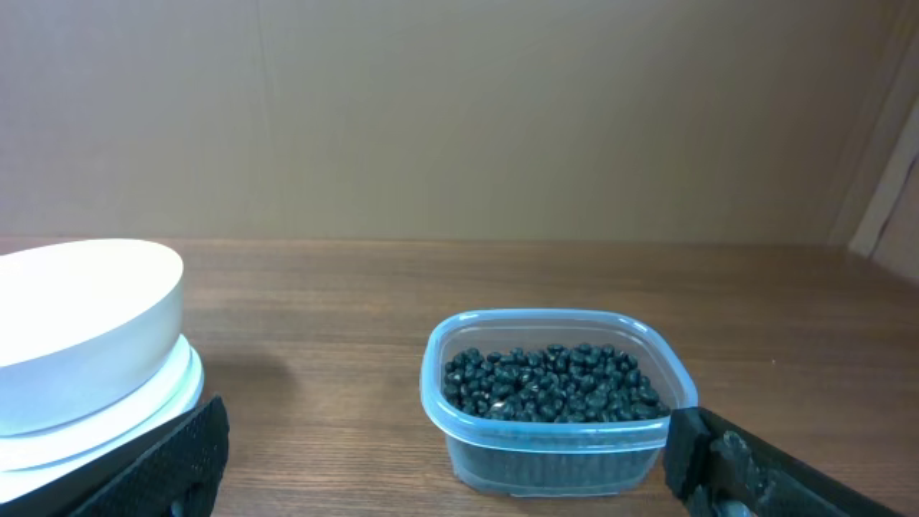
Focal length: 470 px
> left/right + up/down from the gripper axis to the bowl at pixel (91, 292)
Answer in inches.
left by 11.6 in and down by 4.3 in
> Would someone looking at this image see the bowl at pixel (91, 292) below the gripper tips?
no
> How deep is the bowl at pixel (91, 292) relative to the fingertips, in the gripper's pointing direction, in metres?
0.253 m
